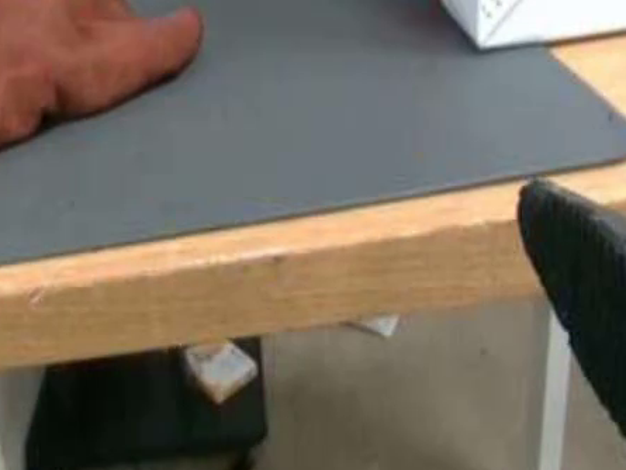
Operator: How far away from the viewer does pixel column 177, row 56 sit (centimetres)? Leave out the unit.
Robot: 32.0
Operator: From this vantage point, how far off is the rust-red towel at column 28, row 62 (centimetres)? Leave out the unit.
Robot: 29.3
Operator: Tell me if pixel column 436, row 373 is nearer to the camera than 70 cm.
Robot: no
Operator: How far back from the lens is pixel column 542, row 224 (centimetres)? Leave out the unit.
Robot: 12.5
